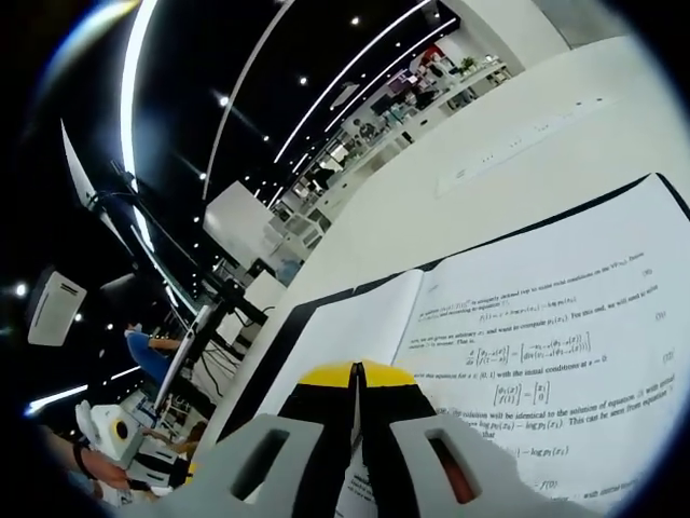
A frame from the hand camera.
Q: Camera distance of point (427,324) (centimeters)?
A: 12.6
Q: Determine the distance from point (442,434) to point (372,226). Measure in centimeters.
A: 35.7
Q: Q: distance between point (354,227) and point (174,146) (centimeters)?
A: 350.1
Q: Quick check: how far is point (306,219) from point (427,324) (centimeters)?
A: 311.8
Q: What's the distance to point (354,227) from the camera position (centimeters)?
A: 48.7
Q: what is distance of point (174,146) to the camera
Measure in centimeters.
A: 218.8
Q: Find the depth of point (442,434). Measure in centimeters.
A: 4.9
Q: Is the gap between the camera and point (306,219) smaller than 400 centimeters? Yes or no?
A: yes
